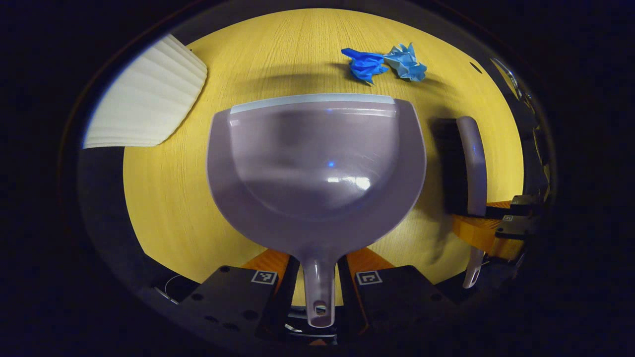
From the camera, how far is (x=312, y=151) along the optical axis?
0.15m

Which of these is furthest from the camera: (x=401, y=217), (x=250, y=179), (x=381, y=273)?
(x=250, y=179)

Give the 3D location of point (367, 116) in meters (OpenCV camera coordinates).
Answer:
(0.052, -0.076, 0.145)

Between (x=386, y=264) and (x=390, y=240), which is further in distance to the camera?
(x=390, y=240)

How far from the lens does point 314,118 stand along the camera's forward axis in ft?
0.48

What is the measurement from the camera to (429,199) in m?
0.18

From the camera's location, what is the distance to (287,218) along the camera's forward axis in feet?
0.48

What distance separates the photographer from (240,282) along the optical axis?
0.206 ft

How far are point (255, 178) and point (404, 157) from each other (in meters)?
0.15

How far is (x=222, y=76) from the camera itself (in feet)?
0.48

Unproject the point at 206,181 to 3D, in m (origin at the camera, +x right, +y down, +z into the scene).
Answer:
(-0.136, 0.000, 0.162)

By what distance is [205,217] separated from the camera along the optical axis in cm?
16.6

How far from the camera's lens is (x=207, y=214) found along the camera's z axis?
166mm

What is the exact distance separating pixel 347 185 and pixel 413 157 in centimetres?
7.2

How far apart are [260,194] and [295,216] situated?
0.04m

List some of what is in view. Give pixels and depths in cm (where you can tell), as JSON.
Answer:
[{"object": "dustpan", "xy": [316, 168], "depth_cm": 15.5}, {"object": "garbage bin", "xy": [144, 106]}, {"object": "wooden desktop", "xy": [168, 198]}]

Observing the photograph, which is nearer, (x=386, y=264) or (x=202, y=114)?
(x=386, y=264)

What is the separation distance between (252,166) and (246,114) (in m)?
0.07
